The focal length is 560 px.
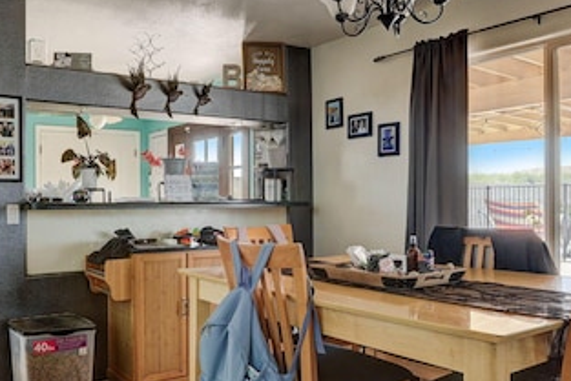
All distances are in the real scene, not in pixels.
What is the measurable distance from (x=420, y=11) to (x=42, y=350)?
318cm

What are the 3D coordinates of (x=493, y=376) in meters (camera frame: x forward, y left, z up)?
(1.46, -0.50, -0.46)

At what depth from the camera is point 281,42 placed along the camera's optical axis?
179 inches

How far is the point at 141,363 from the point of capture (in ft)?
10.7

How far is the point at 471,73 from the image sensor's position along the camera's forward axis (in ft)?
12.4

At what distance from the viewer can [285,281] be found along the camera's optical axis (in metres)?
2.01

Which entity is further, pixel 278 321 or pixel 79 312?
pixel 79 312

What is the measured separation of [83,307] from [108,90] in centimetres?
142

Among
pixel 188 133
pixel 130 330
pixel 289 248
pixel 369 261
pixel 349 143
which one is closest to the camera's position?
pixel 289 248

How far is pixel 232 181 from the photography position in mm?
5321

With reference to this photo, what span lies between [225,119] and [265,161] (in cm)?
53

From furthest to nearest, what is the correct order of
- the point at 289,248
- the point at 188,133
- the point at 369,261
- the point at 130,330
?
the point at 188,133
the point at 130,330
the point at 369,261
the point at 289,248

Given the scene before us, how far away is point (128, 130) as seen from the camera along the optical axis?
7.18 metres

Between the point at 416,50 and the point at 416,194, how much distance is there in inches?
36.4

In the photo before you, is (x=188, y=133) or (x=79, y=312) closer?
(x=79, y=312)

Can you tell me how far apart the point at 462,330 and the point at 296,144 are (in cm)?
324

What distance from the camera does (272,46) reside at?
456cm

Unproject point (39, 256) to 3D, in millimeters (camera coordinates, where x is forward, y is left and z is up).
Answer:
(3282, 1517, -404)

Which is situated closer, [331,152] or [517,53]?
[517,53]

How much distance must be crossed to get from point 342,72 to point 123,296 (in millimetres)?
2395

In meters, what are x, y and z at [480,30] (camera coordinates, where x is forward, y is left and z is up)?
(3.59, -1.13, 0.95)

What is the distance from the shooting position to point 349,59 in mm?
4392

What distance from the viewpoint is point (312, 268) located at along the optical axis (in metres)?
2.42
